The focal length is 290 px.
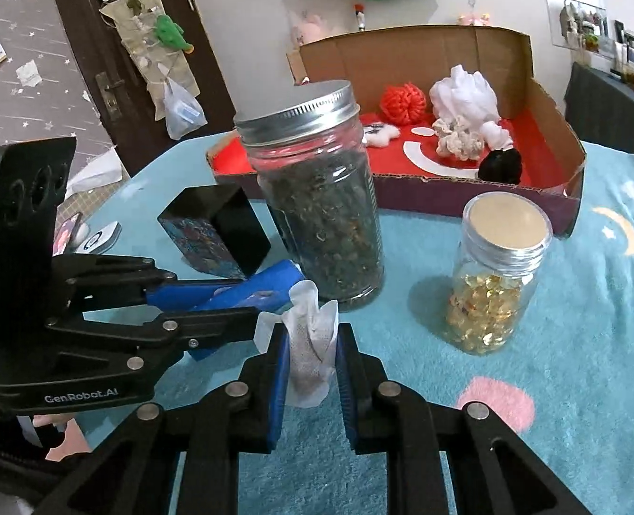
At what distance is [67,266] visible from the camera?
13.4 cm

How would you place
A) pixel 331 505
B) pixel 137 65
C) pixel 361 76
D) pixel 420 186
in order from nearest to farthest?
pixel 331 505 < pixel 420 186 < pixel 361 76 < pixel 137 65

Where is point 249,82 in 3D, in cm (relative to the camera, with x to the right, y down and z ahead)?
(-38.7, -102.6, 145.9)

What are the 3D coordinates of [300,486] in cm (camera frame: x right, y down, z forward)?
(-0.7, 11.3, 11.1)

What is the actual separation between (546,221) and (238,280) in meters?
0.160

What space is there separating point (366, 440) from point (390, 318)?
4.40 inches

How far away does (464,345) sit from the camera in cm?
14.1

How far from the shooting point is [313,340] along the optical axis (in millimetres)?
117

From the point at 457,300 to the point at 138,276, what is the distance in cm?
17.3

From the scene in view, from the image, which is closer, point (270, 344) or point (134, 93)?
point (270, 344)

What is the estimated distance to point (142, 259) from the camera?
16.5 cm

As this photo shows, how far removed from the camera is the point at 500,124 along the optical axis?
31.7 cm

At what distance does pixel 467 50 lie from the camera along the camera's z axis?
286 mm

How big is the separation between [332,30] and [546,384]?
4.768 ft

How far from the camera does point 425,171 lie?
0.888 feet

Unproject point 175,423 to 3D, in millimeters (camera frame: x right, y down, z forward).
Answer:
(-39, 46, 64)

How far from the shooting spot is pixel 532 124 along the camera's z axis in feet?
0.863

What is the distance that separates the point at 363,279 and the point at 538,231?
0.102 m

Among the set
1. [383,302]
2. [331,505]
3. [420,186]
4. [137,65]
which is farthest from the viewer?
[137,65]

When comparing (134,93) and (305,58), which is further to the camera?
(134,93)

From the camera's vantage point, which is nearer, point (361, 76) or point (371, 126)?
point (371, 126)

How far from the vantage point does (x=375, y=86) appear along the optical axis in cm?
39.5

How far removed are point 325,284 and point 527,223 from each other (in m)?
0.113
